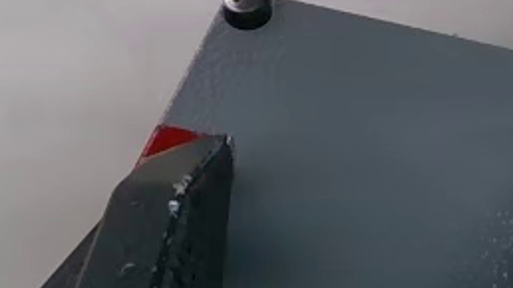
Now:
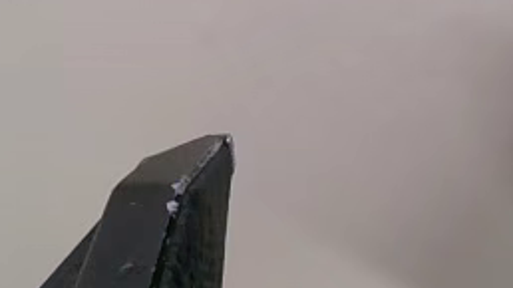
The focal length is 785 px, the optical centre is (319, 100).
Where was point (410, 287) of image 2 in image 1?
out of view
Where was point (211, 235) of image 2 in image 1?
on the gripper
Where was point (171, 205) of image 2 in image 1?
on the gripper
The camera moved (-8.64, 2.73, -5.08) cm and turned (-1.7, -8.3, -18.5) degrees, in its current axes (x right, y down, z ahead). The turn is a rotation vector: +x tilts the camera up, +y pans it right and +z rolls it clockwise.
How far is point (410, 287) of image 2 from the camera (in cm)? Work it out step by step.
In image 1: out of view, so can't triangulate
Estimated depth ≈ 17.2 cm
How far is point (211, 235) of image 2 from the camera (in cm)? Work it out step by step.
In image 1: it moves with the camera, so can't triangulate
Estimated depth ≈ 8.4 cm
